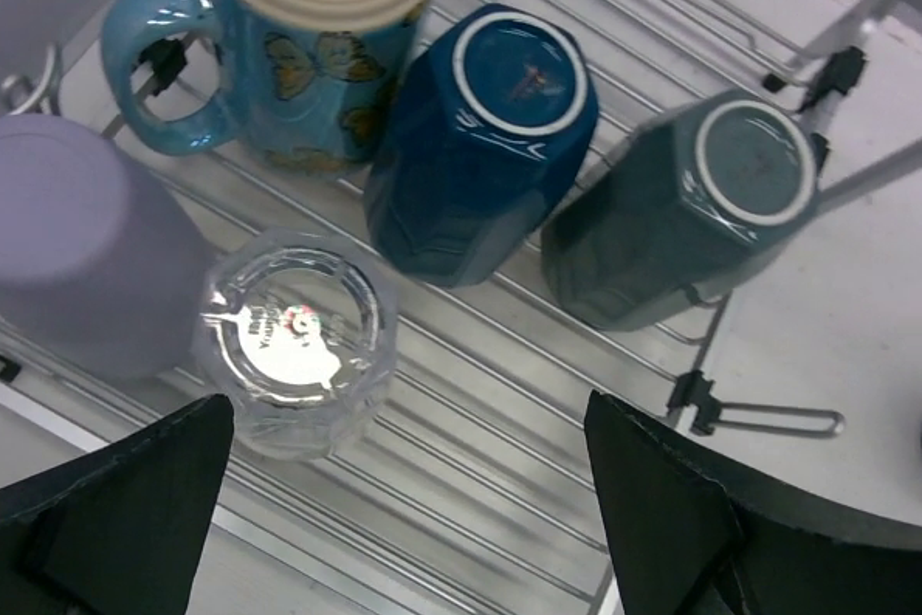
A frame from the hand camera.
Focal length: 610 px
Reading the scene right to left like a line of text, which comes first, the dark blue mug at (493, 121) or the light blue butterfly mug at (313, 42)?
the dark blue mug
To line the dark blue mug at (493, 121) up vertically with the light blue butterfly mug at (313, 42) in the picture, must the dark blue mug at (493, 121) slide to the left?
yes
